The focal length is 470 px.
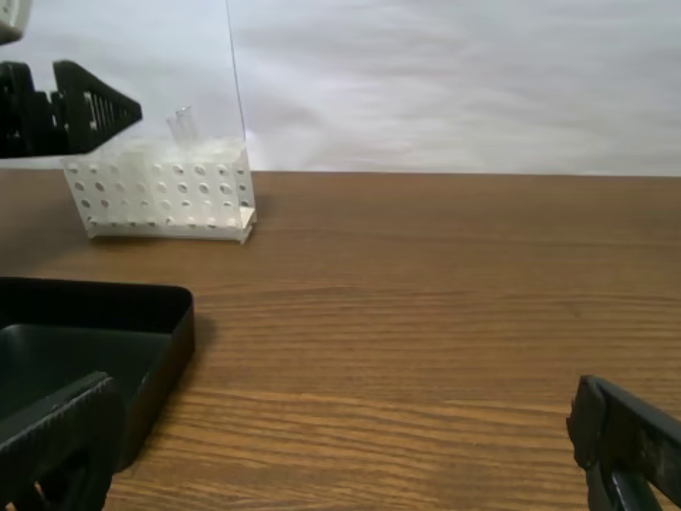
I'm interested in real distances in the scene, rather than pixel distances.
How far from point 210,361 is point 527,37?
48.2 cm

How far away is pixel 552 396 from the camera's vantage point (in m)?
0.306

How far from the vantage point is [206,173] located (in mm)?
451

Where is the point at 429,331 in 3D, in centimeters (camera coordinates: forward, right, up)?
(36.5, 7.0, -6.0)

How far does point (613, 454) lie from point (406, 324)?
0.290m

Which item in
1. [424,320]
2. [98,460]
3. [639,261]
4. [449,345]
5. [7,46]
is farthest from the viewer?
[7,46]

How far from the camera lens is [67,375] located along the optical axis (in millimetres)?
333

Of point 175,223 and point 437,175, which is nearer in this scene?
point 175,223

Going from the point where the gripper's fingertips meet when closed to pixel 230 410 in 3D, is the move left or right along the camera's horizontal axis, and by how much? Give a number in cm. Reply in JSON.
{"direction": "left", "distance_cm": 7.3}

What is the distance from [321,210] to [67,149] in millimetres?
263

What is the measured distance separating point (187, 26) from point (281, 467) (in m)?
0.511

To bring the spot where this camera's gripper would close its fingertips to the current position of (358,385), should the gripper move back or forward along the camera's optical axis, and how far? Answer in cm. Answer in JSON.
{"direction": "forward", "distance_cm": 22.1}

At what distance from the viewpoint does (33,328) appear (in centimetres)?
37.4

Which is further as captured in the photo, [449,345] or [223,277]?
[223,277]

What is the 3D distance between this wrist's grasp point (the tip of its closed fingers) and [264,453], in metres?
0.203

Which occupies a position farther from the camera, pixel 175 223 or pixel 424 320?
pixel 175 223

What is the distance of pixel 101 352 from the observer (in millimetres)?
351

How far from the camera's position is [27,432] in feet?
0.244

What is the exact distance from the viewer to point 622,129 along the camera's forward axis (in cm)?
56.7

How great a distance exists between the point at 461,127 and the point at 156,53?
389 mm

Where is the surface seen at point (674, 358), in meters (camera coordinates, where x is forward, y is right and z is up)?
(0.331, 0.242, -0.075)

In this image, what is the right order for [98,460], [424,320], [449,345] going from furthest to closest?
1. [424,320]
2. [449,345]
3. [98,460]

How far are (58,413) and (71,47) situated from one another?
64.7 centimetres

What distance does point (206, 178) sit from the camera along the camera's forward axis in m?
0.453

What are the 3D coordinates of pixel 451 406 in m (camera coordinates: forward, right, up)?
(0.302, 0.073, -0.099)

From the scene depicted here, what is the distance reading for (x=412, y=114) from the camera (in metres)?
0.581

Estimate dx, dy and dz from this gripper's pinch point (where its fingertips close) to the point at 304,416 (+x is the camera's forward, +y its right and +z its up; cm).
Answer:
(20.0, -2.5, -7.3)
